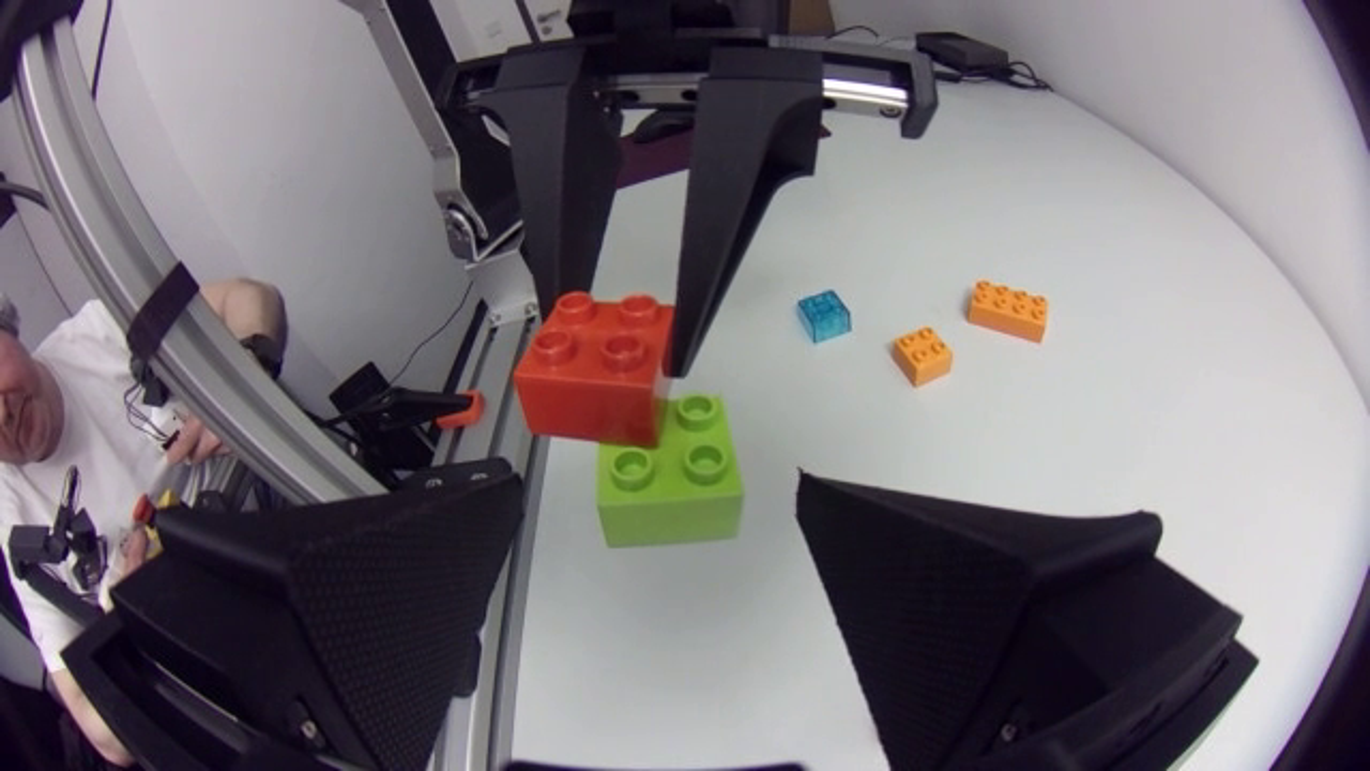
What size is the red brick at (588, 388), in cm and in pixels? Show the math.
Actual span ≈ 3.5 cm
Edge pixels: (582, 441), (599, 300)
Apparent span = √((599 - 582)² + (441 - 300)²) = 142 px
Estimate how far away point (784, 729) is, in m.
0.183
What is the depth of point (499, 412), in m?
0.346
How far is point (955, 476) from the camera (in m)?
0.248
